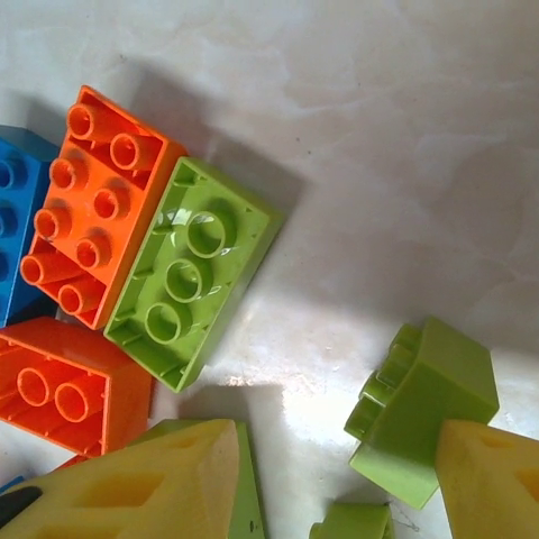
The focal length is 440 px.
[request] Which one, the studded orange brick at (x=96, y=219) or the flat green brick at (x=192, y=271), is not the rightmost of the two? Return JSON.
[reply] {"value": "the studded orange brick"}
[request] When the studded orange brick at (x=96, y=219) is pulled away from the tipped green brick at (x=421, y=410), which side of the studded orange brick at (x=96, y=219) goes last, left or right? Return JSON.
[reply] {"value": "right"}
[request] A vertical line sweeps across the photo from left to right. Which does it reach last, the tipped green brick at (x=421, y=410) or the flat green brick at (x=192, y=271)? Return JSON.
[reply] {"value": "the tipped green brick"}
